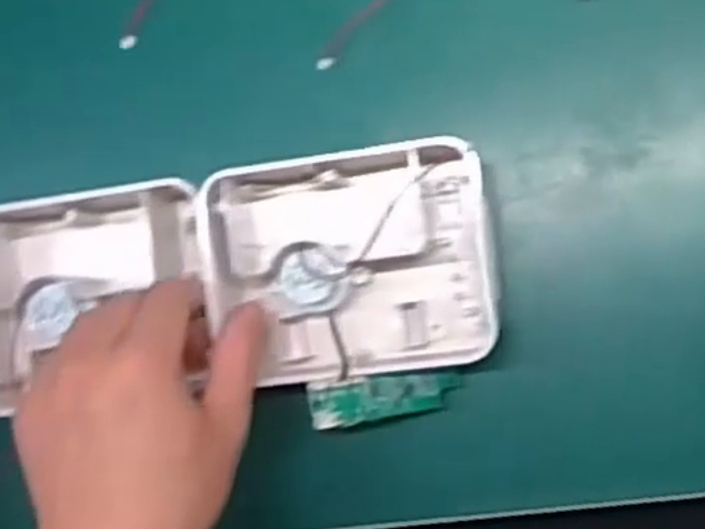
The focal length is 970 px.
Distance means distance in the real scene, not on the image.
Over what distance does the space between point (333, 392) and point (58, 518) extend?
0.125 meters

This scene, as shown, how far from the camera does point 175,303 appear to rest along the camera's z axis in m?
0.418

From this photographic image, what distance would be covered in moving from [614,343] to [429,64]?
16.7 centimetres

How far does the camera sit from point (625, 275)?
1.541 feet

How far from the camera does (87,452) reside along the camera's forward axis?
0.383 metres

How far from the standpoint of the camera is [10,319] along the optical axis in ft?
1.561

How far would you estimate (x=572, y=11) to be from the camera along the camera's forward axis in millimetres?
451

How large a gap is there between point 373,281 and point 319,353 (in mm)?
43

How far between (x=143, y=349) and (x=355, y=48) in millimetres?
183

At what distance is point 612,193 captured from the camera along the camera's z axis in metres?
0.453

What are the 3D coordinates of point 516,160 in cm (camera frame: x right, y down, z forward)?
(8.0, -5.0, 47.0)

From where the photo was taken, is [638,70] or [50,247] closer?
[638,70]

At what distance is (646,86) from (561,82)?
4.0cm

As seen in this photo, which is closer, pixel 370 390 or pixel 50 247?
pixel 370 390

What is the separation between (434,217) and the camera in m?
0.455

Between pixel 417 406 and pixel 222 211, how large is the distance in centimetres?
12.6

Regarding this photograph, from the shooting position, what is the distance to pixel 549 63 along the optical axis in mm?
458

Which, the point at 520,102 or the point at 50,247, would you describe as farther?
the point at 50,247

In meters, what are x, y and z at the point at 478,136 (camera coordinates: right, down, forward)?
(0.062, -0.062, 0.474)

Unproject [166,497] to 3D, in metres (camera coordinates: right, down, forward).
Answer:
(-0.072, 0.090, 0.375)

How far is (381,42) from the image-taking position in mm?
475
